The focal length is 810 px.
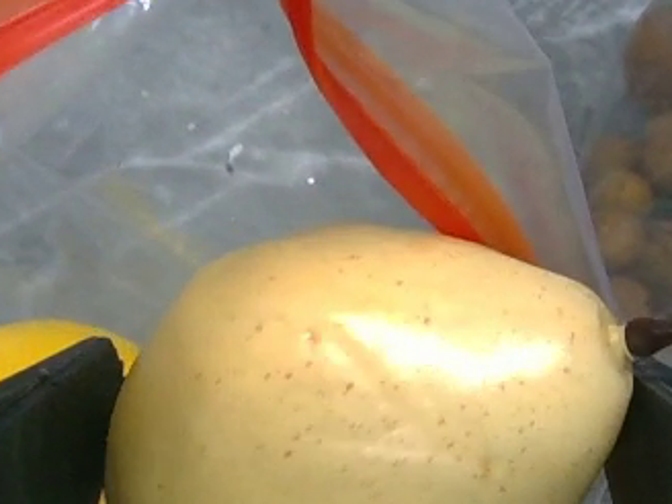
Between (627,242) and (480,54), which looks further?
(480,54)

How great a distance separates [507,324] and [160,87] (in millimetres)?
246

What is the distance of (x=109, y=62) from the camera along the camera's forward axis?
32.7 cm

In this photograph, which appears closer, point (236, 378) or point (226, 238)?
point (236, 378)

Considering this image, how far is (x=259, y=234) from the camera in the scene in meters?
0.316

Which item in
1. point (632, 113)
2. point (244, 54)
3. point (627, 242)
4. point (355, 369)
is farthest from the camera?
point (244, 54)

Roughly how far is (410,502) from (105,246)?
0.232m

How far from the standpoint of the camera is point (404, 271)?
0.116 m

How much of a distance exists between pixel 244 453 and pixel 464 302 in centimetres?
3.6

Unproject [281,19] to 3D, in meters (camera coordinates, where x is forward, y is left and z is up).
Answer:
(0.335, 0.022, 0.096)

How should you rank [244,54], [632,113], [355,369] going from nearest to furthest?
[355,369]
[632,113]
[244,54]

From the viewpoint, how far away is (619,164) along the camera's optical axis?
0.930 feet

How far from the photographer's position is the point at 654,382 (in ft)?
0.379

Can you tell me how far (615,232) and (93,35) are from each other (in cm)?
21.6

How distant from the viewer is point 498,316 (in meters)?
0.112

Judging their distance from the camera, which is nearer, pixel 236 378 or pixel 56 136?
pixel 236 378

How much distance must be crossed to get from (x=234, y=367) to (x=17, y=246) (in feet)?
0.742

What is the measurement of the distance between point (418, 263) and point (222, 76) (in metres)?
0.230

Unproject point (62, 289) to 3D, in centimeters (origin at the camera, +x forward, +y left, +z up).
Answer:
(30.7, 10.2, -1.4)

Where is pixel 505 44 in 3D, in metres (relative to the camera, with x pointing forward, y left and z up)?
(0.341, -0.072, 0.089)

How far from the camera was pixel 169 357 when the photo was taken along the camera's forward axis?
0.117m

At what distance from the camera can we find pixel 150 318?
30.7 cm

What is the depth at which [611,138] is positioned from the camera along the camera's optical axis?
298 mm
